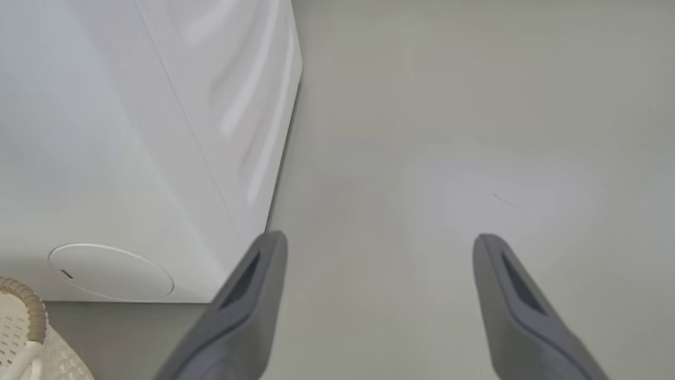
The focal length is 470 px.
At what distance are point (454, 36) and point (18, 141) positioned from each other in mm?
644

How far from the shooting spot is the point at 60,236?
39.2 centimetres

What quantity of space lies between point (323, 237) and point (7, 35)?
1.152ft

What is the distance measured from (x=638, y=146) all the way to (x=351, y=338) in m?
0.42

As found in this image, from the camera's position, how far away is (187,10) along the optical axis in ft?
1.10

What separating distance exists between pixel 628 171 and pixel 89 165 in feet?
1.79

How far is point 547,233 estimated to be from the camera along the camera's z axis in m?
0.49

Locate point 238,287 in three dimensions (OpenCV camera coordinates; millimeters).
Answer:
(-19, 18, 91)

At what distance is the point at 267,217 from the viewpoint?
0.56 metres

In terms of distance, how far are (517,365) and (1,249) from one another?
46.3 centimetres

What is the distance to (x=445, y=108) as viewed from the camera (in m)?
0.65

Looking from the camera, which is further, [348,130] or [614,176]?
[348,130]

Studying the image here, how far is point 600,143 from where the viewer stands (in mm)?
570

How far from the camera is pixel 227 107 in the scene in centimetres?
41.7

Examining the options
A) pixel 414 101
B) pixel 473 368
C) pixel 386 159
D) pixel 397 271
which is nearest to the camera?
pixel 473 368

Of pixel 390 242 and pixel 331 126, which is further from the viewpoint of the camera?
pixel 331 126

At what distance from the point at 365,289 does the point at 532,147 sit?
0.28 m

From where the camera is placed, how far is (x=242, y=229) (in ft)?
1.50

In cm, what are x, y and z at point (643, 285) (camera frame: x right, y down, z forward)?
(29.3, 9.2, 44.4)

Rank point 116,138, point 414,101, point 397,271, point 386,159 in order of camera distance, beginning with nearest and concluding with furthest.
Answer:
point 116,138
point 397,271
point 386,159
point 414,101

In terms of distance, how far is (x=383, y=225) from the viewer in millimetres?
529

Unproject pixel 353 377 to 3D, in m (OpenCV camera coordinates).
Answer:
(0.014, 0.165, 0.427)

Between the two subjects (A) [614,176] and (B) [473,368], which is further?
(A) [614,176]
